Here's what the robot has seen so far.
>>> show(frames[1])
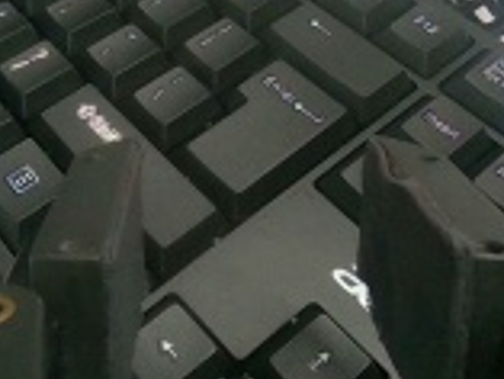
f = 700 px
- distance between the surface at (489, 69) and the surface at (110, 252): 119 mm
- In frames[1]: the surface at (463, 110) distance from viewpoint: 157 mm
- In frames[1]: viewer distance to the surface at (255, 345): 129 mm
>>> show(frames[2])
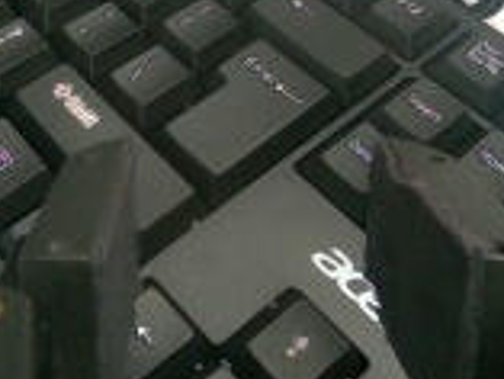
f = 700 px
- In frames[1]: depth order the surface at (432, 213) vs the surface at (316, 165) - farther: The surface at (316, 165)
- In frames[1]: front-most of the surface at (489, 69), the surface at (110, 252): The surface at (110, 252)
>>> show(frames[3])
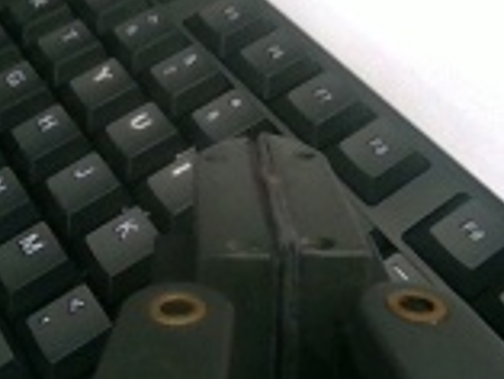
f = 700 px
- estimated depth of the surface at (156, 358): 63 mm
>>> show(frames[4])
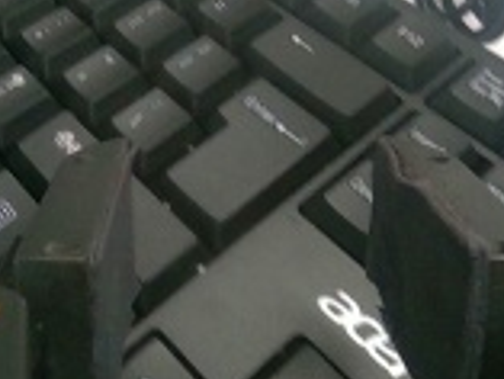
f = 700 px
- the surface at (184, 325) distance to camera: 130 mm
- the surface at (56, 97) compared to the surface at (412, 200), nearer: The surface at (412, 200)
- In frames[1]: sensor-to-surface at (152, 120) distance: 153 mm
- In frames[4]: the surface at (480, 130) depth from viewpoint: 154 mm
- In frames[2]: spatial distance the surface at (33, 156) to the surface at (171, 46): 42 mm
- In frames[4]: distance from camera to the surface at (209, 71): 160 mm
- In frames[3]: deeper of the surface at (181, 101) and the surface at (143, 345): The surface at (181, 101)
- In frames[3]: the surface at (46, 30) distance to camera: 189 mm
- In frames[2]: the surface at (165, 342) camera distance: 121 mm
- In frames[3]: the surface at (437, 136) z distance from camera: 195 mm
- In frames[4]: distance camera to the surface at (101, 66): 161 mm
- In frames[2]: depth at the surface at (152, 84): 150 mm
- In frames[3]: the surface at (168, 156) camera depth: 165 mm
